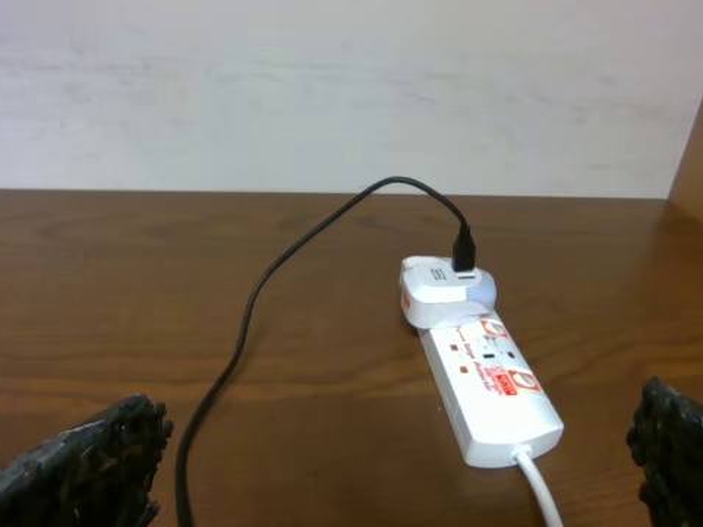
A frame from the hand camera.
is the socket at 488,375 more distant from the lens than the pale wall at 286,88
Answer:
No.
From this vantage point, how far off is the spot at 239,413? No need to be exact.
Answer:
Approx. 31 centimetres.
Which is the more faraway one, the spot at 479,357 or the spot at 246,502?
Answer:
The spot at 479,357.
